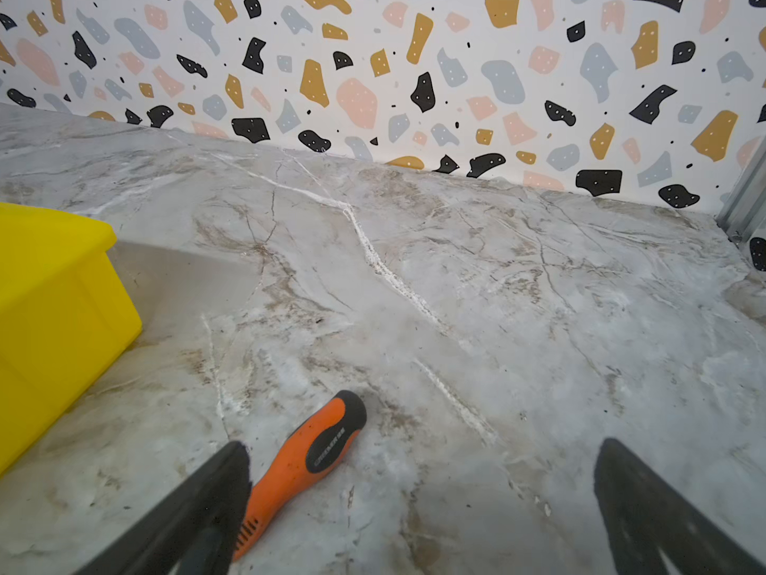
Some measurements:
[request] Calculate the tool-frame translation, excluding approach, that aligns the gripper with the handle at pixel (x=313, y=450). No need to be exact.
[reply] 5 cm left and 7 cm down
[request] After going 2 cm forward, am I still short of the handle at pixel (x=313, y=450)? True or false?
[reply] True
